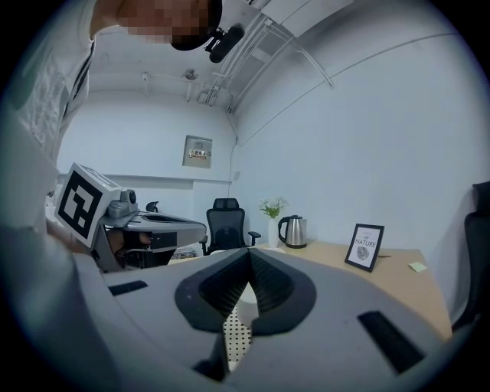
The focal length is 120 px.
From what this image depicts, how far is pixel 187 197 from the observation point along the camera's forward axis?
1.754 metres

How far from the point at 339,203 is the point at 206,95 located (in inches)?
100.13

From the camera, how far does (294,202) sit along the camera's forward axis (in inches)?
41.68

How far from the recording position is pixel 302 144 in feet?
3.165

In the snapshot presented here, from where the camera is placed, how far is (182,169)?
1.681 metres

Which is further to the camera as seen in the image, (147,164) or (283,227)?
(147,164)

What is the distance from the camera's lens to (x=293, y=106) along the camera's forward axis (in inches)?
39.61

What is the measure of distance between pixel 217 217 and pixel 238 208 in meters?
0.323

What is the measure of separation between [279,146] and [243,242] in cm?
139.4

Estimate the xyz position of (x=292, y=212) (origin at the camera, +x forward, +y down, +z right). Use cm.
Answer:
(107.1, 19.2, 44.9)

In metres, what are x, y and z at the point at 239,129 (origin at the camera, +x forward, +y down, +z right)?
(2.050, -1.219, -0.139)

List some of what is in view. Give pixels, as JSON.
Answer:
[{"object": "basket", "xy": [235, 334]}]

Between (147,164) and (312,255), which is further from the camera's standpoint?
(147,164)

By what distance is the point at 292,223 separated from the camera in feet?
2.580

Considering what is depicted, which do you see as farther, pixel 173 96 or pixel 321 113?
pixel 173 96

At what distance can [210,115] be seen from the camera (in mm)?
1930

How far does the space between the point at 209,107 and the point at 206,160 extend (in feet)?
3.682

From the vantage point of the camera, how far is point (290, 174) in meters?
1.097
